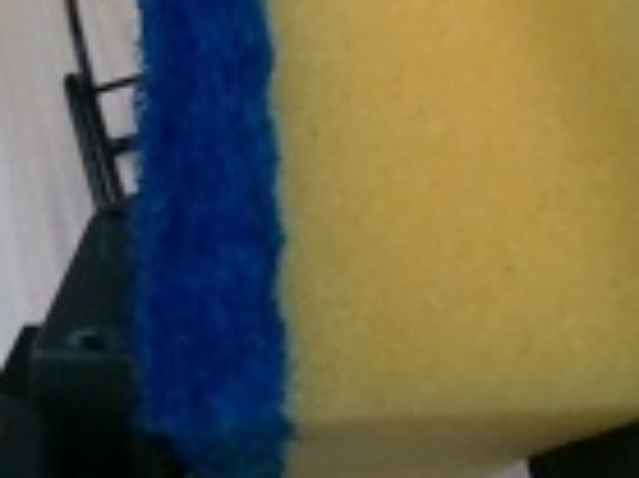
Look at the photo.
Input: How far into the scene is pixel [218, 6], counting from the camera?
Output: 60 mm
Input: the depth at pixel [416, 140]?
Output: 61 mm
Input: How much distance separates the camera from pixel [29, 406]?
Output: 74 mm
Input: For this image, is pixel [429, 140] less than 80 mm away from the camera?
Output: yes
